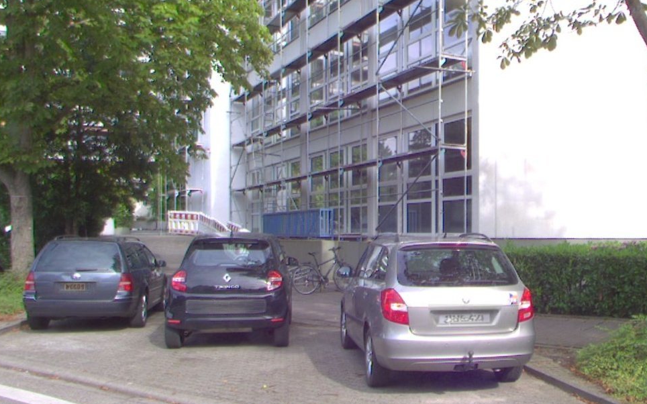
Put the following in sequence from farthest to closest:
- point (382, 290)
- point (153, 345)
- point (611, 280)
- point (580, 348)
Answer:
point (611, 280), point (153, 345), point (580, 348), point (382, 290)

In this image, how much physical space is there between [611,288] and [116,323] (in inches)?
334

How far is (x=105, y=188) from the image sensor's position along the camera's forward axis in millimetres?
21592

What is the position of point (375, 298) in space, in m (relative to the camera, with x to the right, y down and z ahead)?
(0.52, 0.92, 6.48)

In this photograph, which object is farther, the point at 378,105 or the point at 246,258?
the point at 378,105

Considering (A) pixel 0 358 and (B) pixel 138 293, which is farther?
(B) pixel 138 293

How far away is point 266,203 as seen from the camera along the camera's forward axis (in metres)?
26.6

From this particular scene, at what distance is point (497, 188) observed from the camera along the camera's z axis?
15140 mm

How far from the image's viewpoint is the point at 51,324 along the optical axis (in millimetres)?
11699

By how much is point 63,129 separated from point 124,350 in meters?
11.5

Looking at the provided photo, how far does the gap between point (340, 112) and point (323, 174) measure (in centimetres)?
225

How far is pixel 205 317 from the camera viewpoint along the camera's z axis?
8908mm

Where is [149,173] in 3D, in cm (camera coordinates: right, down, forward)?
(-553, -86, 2247)

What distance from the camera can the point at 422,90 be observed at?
18.2m

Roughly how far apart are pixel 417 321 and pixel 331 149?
17554mm

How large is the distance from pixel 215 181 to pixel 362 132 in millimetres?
12525

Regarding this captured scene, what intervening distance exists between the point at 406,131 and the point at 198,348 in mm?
10708

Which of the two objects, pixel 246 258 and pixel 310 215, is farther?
pixel 310 215

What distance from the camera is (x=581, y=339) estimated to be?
9.10 meters

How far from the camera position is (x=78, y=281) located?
34.8 feet

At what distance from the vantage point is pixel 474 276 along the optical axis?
7734mm

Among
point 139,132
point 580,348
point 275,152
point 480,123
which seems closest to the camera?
point 580,348

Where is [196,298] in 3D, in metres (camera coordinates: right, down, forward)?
(-1.62, 1.21, 8.90)
